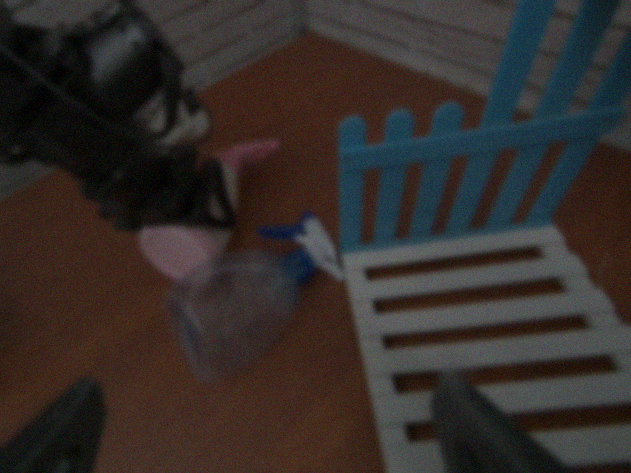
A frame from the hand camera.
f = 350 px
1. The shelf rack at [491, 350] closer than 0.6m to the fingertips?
yes
